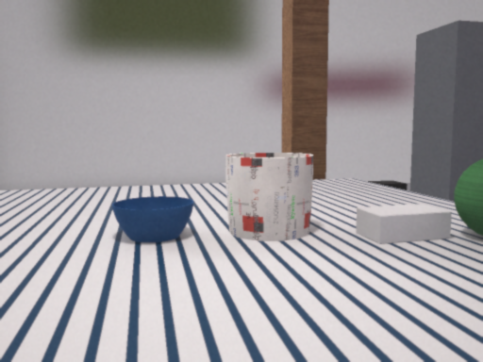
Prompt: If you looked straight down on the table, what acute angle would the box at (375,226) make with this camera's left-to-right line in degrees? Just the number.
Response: 14

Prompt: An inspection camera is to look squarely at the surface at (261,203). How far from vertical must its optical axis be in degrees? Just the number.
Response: 88

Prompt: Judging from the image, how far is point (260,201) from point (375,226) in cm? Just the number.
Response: 10.2

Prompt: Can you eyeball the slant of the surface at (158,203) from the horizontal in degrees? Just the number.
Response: 77

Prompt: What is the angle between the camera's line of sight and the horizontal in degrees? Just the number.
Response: 7

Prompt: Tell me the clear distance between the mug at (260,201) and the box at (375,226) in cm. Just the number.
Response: 4.2

